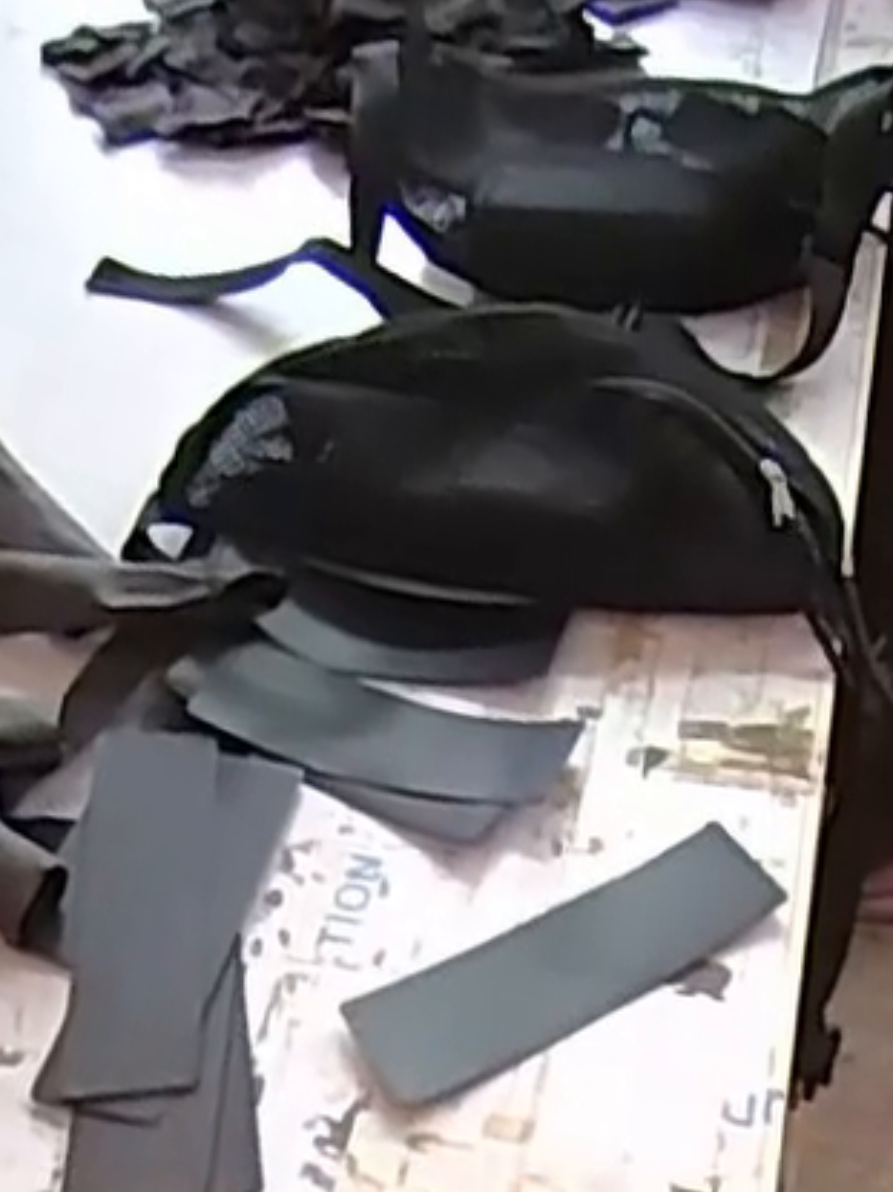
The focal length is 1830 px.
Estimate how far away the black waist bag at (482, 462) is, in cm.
76.1
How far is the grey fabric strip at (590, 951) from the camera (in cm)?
60.9
